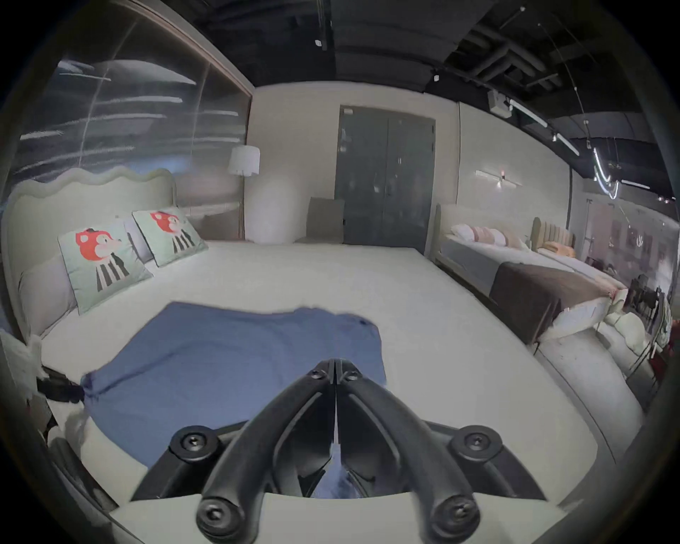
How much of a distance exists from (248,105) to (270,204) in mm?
1711

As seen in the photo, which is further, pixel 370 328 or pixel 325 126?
pixel 325 126

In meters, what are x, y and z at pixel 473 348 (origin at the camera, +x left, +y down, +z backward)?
(-0.331, 0.186, -0.405)

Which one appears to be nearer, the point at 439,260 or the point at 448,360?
the point at 448,360

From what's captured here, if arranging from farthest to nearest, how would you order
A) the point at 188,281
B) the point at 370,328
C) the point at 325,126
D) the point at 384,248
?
the point at 325,126 > the point at 384,248 > the point at 188,281 > the point at 370,328

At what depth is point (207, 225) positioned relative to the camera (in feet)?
6.224

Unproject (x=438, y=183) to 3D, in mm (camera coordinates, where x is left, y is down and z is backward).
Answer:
(-1487, -1351, -2604)

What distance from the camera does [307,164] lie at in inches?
100.62

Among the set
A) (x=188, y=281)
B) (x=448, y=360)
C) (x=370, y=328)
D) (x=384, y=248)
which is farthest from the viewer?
(x=384, y=248)

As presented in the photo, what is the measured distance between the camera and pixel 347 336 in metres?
0.437

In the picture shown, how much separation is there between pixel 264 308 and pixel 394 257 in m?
0.830

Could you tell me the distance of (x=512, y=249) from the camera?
2.112m

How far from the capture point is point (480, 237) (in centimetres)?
224.9

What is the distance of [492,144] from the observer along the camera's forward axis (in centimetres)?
227.2

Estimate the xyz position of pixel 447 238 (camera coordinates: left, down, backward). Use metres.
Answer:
(-1.469, -0.475, -2.491)

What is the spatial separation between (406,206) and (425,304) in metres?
2.488

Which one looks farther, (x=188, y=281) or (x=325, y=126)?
(x=325, y=126)

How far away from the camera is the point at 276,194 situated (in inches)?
105.26

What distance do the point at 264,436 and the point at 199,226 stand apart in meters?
2.319

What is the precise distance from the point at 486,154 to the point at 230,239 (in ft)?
13.600

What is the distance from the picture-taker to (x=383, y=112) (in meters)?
2.269

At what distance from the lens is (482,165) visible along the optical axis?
2.420 meters

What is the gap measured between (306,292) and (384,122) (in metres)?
2.890
